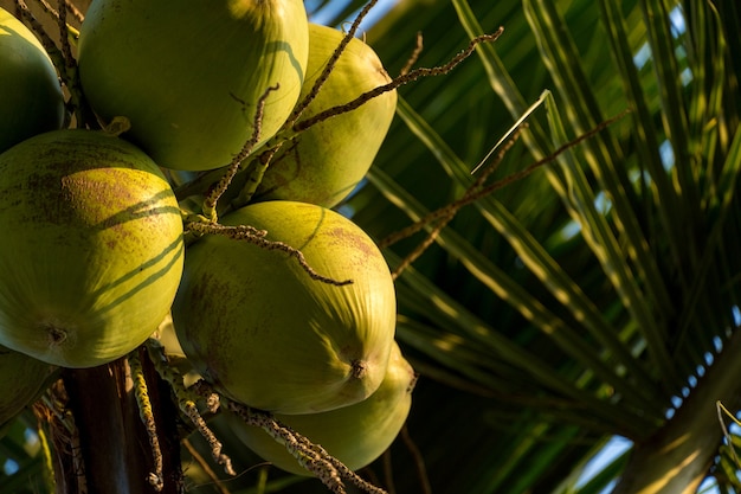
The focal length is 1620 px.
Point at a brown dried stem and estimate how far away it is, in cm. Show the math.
Location: (322, 116)
Endpoints: (178, 199), (502, 29)
Size in the image = sqrt((502 - 178)^2 + (199 - 29)^2) = 366 px
Real size: about 35.0 cm
Depth = focal length * real size / size in the image = 1620 * 35.0 / 366 = 154.9 cm
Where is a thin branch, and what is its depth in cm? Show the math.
Location: (261, 243)
Endpoints: (186, 220), (352, 281)
Size in the image = sqrt((352 - 186)^2 + (281 - 220)^2) = 177 px
Real size: about 15.6 cm
Depth = focal length * real size / size in the image = 1620 * 15.6 / 177 = 142.8 cm
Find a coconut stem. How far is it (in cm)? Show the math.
Location: (400, 82)
Endpoints: (294, 129), (502, 32)
Size in the image = sqrt((502 - 294)^2 + (129 - 32)^2) = 230 px
Real size: about 20.6 cm
Depth = focal length * real size / size in the image = 1620 * 20.6 / 230 = 145.1 cm
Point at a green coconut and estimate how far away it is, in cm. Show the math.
Location: (288, 310)
Endpoints: (179, 289), (392, 334)
Size in the image = sqrt((392 - 179)^2 + (334 - 289)^2) = 218 px
Real size: about 19.9 cm
Depth = focal length * real size / size in the image = 1620 * 19.9 / 218 = 147.9 cm
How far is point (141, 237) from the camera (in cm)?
137.8
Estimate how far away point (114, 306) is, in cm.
137.5
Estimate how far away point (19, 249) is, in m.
1.353
